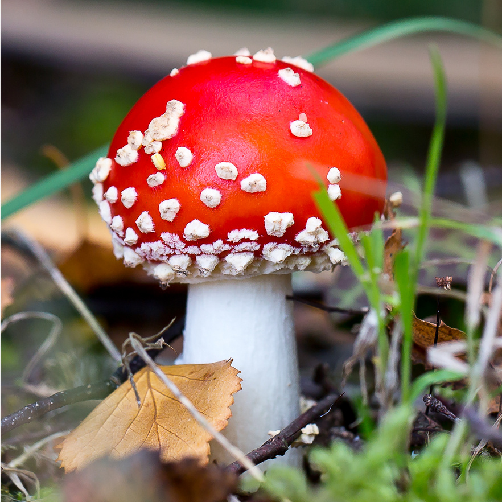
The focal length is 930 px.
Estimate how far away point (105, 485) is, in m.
0.181
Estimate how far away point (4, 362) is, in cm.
32.9
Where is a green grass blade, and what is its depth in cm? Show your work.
Position in the image: (430, 162)
Opposite edges: (415, 282), (436, 49)
Span in the image = sqrt((436 - 415)^2 + (282 - 49)^2) = 234 px
True span ≈ 4.9 cm
Depth = focal length * true span / span in the image = 930 * 4.9 / 234 = 19.5 cm
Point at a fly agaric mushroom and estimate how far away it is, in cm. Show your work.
Position in the image: (239, 209)
Opposite edges: (236, 54), (245, 449)
Span in the image = sqrt((245 - 236)^2 + (449 - 54)^2) = 395 px
True span ≈ 10.5 cm
Depth = focal length * true span / span in the image = 930 * 10.5 / 395 = 24.7 cm
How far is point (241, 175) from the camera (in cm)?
23.6
